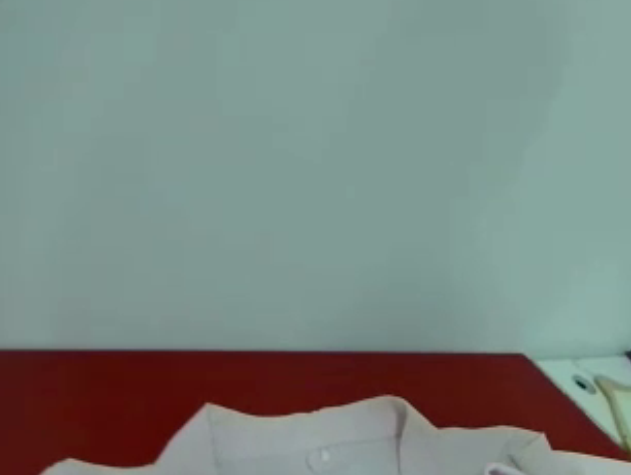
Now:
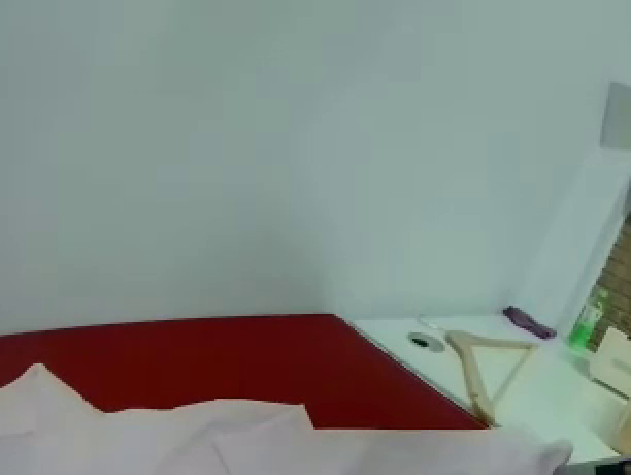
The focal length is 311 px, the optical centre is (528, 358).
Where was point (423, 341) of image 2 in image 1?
[582, 384]
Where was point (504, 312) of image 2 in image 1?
[627, 355]
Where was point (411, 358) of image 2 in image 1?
[579, 398]
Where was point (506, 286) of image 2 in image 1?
[630, 332]
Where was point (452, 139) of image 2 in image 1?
[625, 228]
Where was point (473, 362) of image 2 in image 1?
[617, 405]
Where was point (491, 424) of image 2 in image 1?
out of view
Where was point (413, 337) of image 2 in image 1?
[576, 379]
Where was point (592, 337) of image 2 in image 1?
out of view
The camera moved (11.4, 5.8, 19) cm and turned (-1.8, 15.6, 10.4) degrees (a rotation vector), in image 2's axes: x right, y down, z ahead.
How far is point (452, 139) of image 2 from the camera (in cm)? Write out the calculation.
In image 1: (625, 228)
Lens distortion: too large to triangulate
Depth by eye: about 47.9 cm
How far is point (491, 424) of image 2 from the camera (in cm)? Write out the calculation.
In image 1: out of view, so can't triangulate
Depth by eye: about 37.5 cm
